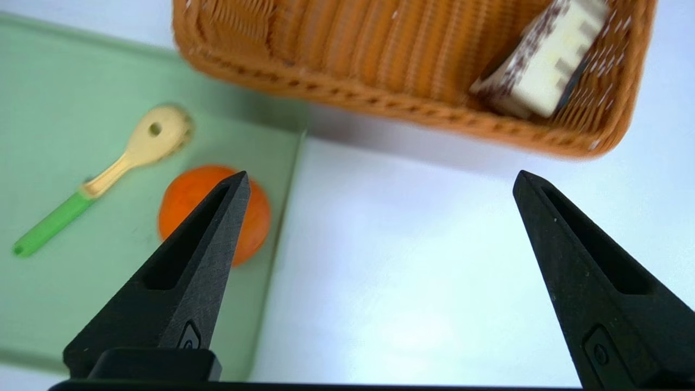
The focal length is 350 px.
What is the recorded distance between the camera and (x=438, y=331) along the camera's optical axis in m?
0.301

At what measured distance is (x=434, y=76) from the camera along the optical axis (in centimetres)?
29.6

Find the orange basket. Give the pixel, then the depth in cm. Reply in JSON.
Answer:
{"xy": [412, 109], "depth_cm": 21.5}

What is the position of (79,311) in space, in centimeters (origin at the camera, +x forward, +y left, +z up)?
(28.3, 22.0, -9.2)

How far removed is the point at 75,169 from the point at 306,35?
8.65 inches

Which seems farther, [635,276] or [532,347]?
[532,347]

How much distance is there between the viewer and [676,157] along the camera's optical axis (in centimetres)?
32.2

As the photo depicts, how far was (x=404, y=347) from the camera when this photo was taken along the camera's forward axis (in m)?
0.299

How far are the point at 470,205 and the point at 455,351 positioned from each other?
0.126 metres

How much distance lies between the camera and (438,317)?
0.989ft

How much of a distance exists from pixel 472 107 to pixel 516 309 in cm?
17.8

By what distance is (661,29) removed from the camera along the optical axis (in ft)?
1.073

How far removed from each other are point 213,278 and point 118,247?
0.253m

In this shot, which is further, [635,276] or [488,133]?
[488,133]

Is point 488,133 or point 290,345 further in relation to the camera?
point 290,345

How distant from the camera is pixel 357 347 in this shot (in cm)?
29.6

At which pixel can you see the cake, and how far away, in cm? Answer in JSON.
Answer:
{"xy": [543, 65], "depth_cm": 22.4}

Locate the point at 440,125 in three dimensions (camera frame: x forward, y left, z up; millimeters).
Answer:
(217, -55, 44)

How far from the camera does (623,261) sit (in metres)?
0.080
